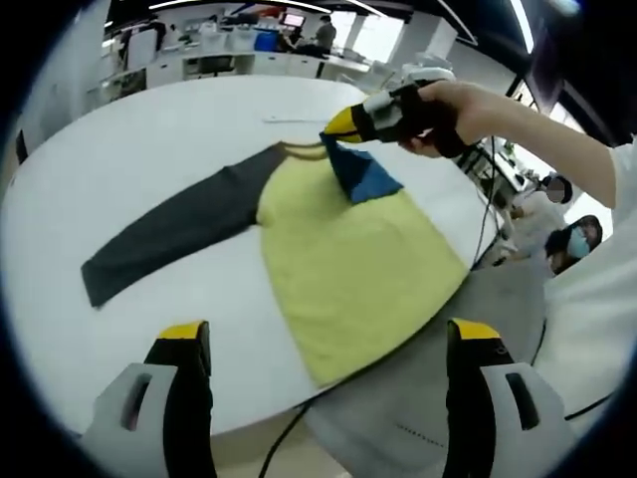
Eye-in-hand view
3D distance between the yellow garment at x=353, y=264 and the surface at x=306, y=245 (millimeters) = 75
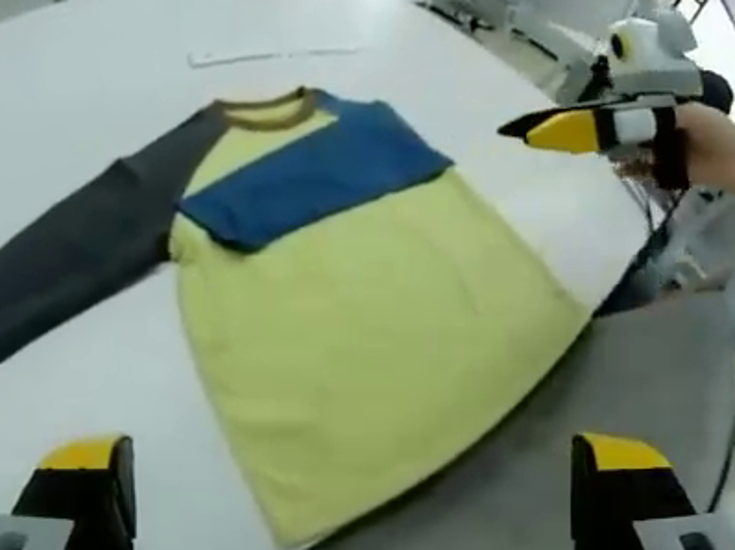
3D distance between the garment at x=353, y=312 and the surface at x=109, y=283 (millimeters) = 202
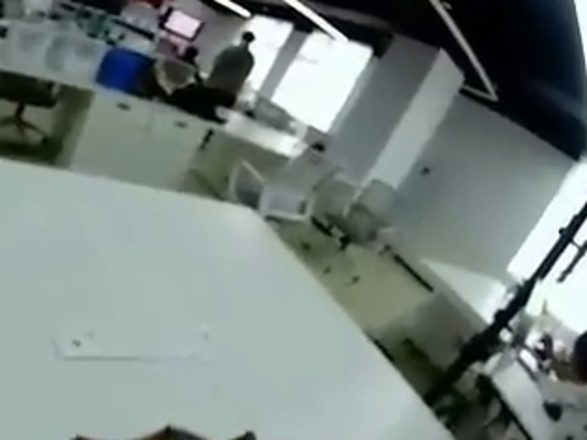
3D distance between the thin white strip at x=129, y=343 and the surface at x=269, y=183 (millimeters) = 1953
